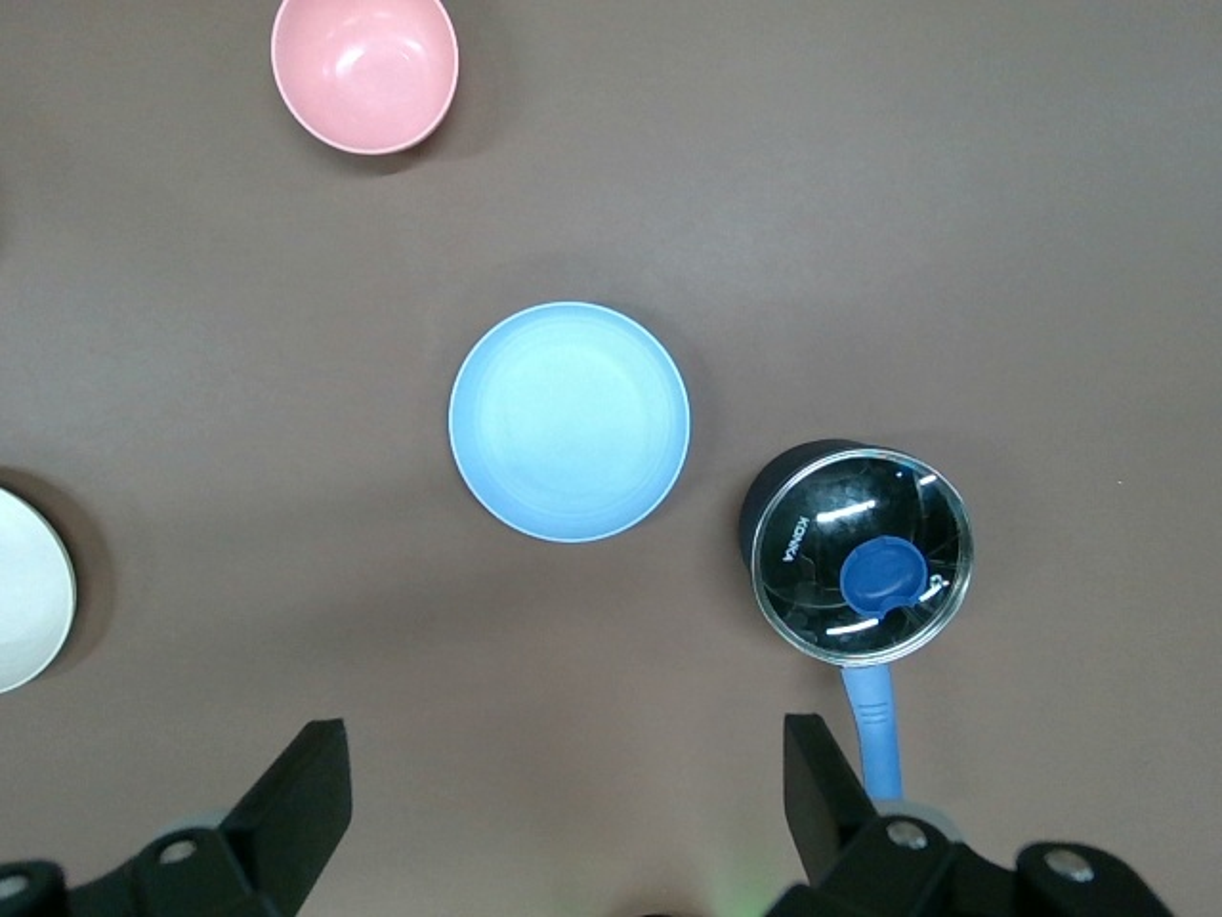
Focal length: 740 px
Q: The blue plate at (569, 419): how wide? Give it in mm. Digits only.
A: 202
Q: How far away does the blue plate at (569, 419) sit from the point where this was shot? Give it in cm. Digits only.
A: 62.9
